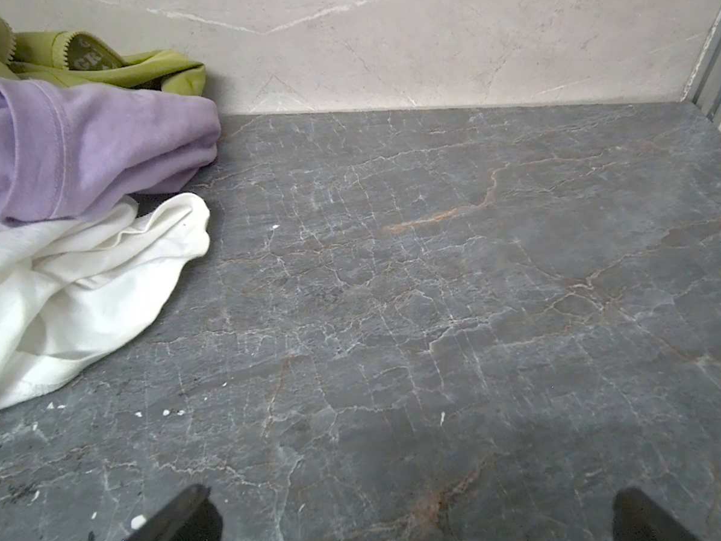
So how far away from us is the spot at (240, 506) in this picture? A rough figure will do.
18 cm.

How far is it from the spot at (629, 427) over to the spot at (292, 533)? A rough figure will do.
16 cm.

Report the depth value at the spot at (292, 533). A rough figure will do.
17 cm.

Between the spot at (38, 189) and the spot at (539, 407), how far is it? A rough figure will do.
29 cm.

